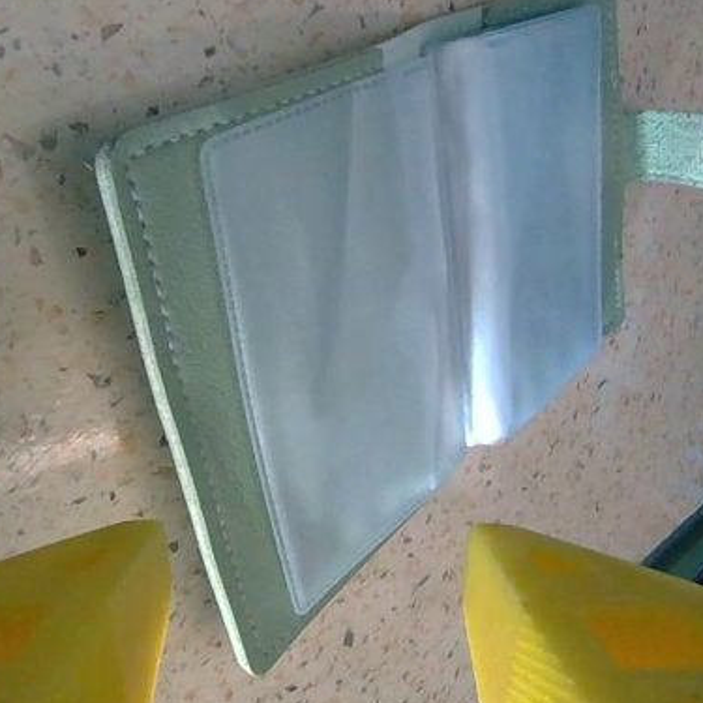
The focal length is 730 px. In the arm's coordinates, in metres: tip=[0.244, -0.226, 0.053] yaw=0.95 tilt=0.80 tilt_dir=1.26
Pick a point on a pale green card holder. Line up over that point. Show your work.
Pale green card holder: at (152, 171)
Where the gripper would land: (166, 466)
Gap right in the picture ≈ -0.002 m
Gap up in the picture ≈ 0.047 m
Picture right, in the arm's axes = (cos(yaw), sin(yaw)) = (cos(0.95), sin(0.95)) = (0.582, 0.813)
Picture up, in the arm's axes = (-sin(yaw), cos(yaw)) = (-0.813, 0.582)
Move = gap right × picture right + gap up × picture up = -0.002 × (0.582, 0.813) + 0.047 × (-0.813, 0.582) = (-0.039, 0.026) m
Target = tip + move = (0.244, -0.226) + (-0.039, 0.026) = (0.205, -0.200) m
Distance to move = √((-0.039)² + 0.026²) = 0.047 m
Lined up already (within 0.02 m)? 0.047 ≥ 0.02, so no
